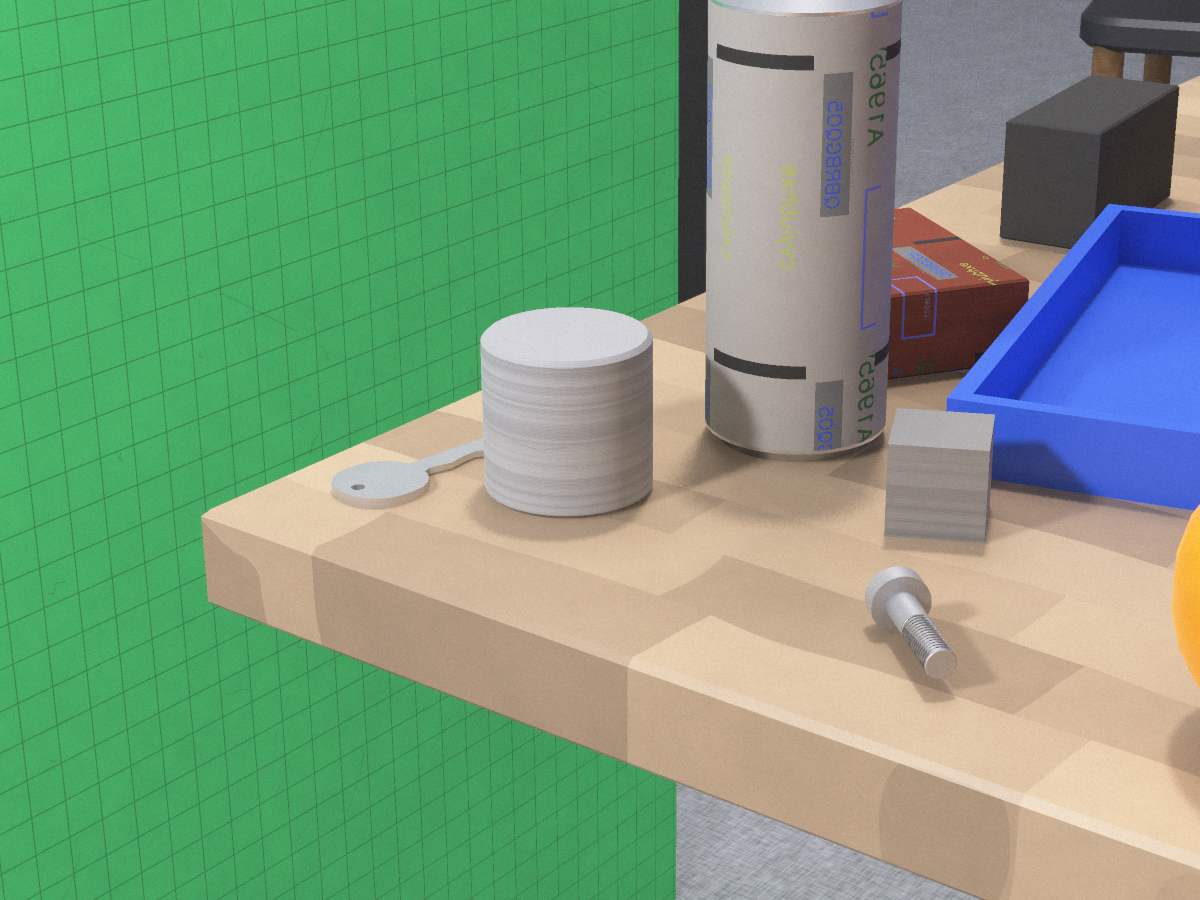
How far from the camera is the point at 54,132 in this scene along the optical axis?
1.007m

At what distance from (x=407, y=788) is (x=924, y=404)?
0.677 m

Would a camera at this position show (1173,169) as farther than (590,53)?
No

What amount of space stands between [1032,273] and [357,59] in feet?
1.460

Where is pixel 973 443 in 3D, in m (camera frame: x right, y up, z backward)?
(0.098, 0.002, -0.605)

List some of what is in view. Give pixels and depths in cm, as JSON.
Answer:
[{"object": "cylinder", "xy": [567, 412], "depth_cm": 61.4}, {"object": "box", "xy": [1086, 157], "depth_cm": 83.1}]

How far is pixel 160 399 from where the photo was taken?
109.4 centimetres

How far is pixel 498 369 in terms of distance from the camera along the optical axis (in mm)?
619

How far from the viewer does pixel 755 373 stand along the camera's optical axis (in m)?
0.652

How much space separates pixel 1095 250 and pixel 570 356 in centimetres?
24.6

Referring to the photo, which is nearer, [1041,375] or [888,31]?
[888,31]

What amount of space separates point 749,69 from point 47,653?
576mm

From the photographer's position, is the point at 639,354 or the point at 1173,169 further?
the point at 1173,169

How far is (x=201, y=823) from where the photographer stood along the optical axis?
3.885 ft

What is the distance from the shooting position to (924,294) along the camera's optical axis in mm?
716

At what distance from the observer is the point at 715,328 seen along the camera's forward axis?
66.0 cm

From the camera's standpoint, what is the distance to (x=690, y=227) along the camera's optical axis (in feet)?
8.510

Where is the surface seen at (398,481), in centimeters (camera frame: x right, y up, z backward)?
(-5.6, -0.9, -64.5)
